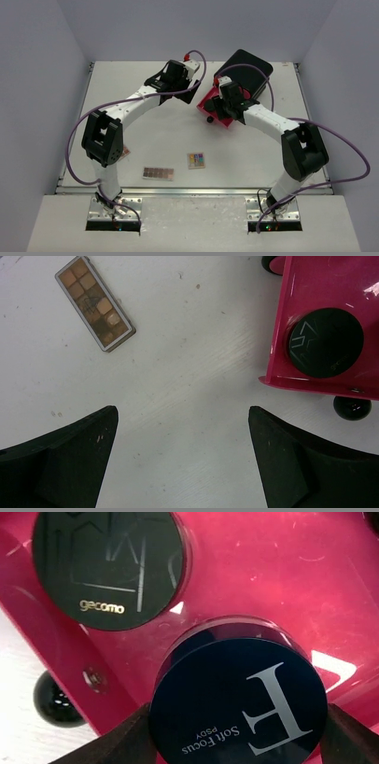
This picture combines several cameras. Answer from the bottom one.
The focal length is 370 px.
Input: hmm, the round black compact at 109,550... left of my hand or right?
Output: Left.
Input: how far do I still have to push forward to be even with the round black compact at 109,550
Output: 1.9 inches.
